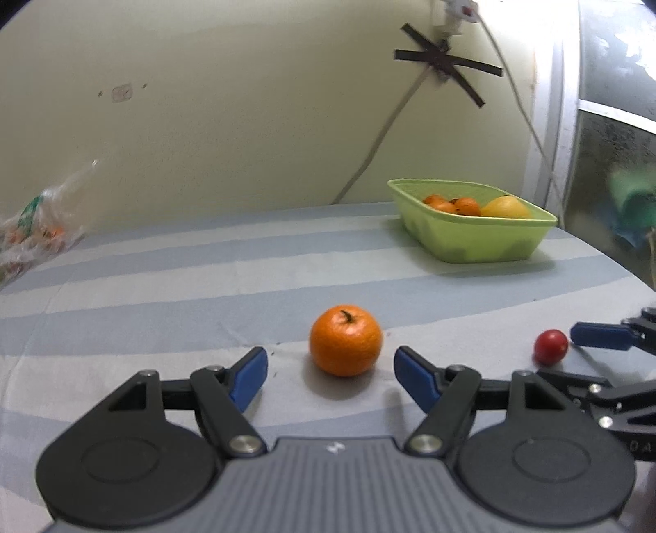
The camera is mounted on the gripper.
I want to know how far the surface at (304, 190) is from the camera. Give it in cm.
about 47.1 centimeters
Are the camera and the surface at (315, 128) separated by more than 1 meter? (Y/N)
N
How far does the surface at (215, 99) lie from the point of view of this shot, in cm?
about 35.7 centimeters
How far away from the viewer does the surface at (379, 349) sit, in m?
about 0.166 meters
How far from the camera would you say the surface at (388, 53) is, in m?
about 0.379 meters
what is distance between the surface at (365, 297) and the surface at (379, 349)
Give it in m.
about 0.081 meters
